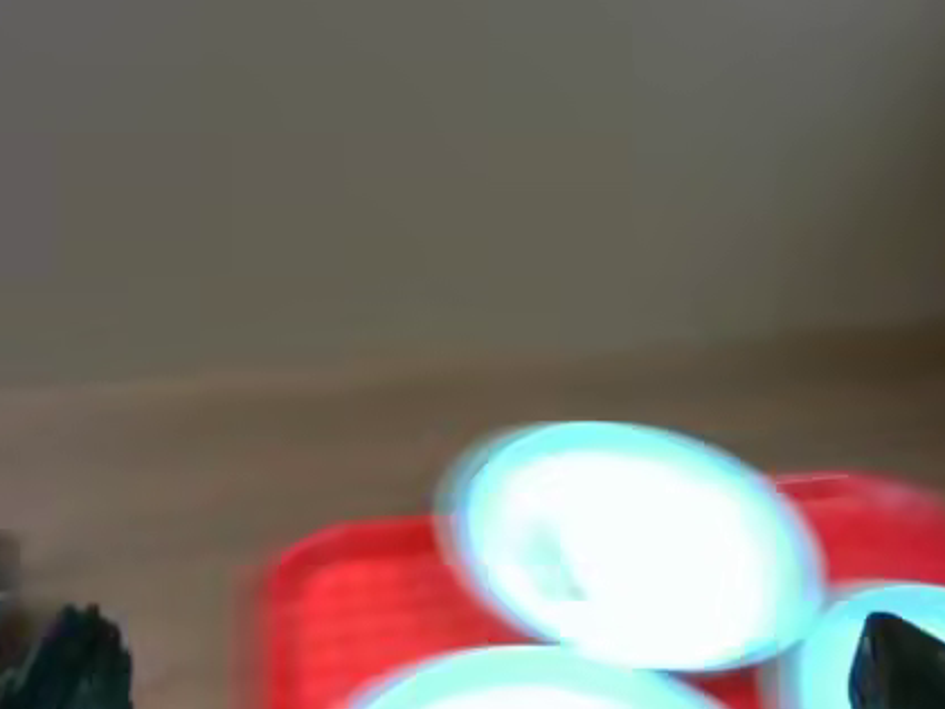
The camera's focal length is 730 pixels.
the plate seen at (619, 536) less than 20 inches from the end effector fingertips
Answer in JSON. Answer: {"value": true}
